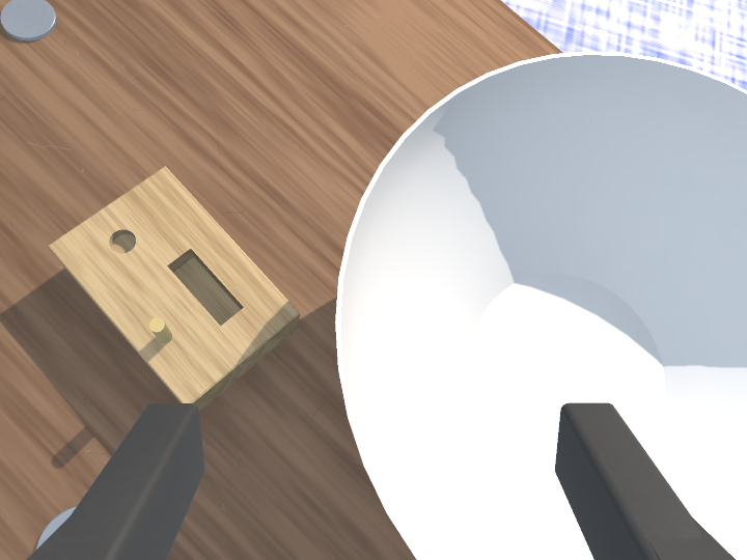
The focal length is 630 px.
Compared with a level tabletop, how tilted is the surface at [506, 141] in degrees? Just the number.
53

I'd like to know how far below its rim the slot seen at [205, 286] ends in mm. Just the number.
8

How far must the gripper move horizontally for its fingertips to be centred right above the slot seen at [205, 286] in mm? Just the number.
66

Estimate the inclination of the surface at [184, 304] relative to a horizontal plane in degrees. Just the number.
0

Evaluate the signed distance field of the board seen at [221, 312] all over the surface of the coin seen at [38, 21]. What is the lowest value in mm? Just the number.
80

